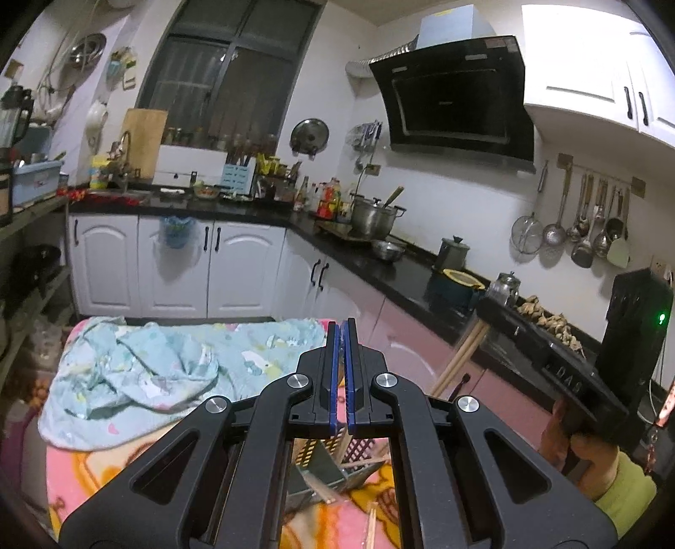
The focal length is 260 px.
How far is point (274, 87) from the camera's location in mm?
1615

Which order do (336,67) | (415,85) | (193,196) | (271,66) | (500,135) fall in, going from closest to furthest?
1. (500,135)
2. (415,85)
3. (193,196)
4. (271,66)
5. (336,67)

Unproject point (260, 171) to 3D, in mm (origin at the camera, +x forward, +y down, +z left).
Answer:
(1697, -691, 544)

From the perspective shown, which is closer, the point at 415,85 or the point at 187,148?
the point at 415,85

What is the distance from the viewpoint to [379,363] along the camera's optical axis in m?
0.092

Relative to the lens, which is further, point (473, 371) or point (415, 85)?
point (415, 85)

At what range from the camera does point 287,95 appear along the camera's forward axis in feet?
5.498

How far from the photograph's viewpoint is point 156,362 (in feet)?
1.273

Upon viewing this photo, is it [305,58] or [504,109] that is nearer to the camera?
[504,109]

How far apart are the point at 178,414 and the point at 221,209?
1.141 meters

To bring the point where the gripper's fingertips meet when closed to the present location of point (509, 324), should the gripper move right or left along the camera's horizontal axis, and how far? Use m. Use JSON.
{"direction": "right", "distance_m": 0.123}

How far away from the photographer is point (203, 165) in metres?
1.515

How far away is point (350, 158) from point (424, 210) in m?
0.844

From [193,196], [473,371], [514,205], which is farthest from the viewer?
[193,196]

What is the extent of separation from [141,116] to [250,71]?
0.889m

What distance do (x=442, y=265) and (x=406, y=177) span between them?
2.183 feet

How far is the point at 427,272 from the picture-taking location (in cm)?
104.1

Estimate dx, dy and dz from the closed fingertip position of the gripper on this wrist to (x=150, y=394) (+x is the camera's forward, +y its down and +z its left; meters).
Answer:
(0.208, 0.191, 0.337)

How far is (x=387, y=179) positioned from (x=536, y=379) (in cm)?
145.2

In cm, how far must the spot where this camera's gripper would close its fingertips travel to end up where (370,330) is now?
76.8

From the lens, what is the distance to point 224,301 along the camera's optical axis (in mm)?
1420

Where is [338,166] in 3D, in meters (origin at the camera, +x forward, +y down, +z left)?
(2.025, -0.844, -0.007)

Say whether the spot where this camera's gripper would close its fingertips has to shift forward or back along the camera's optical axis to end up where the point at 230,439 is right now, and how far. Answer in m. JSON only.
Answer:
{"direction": "back", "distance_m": 0.072}

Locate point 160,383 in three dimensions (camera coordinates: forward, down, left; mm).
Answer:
(362, 210, 326)

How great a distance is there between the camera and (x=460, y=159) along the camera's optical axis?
1156 mm

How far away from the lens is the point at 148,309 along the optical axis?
1171 mm

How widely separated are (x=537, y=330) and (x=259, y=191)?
1.821m
